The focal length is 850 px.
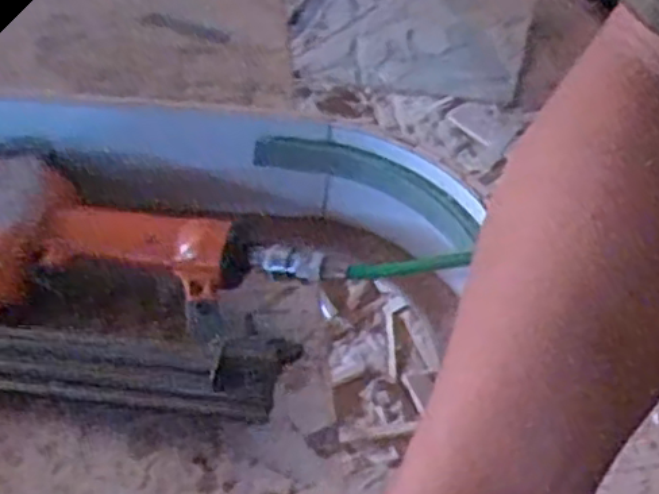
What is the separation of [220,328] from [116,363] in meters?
0.065

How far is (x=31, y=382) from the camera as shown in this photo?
0.508m

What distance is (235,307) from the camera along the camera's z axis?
0.523m

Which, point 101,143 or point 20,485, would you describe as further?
point 101,143

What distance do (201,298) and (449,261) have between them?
0.495 feet

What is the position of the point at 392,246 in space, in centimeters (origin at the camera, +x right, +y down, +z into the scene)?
(4.7, -0.1, 63.8)

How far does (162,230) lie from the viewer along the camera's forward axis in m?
0.550

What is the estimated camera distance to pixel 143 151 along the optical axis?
0.599 meters

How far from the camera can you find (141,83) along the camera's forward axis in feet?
2.558

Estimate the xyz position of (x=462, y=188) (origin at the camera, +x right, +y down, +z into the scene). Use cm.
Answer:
(8.5, -3.8, 54.7)

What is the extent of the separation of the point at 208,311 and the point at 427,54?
164.7cm

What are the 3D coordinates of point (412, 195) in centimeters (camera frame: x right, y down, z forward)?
(5.6, -3.5, 57.7)

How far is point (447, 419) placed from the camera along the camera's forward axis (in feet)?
0.960

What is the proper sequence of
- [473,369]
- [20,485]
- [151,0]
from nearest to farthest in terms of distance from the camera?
[473,369]
[20,485]
[151,0]

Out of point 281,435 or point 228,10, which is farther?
point 228,10

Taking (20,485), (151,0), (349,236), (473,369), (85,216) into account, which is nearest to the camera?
(473,369)

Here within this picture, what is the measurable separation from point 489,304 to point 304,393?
0.249 m

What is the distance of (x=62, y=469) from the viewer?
49.2 cm

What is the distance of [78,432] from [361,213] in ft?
0.808

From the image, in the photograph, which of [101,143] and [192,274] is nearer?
[192,274]

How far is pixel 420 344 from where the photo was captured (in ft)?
4.908

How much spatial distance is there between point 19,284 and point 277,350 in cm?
17.3

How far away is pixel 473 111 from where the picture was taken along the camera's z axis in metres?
1.904
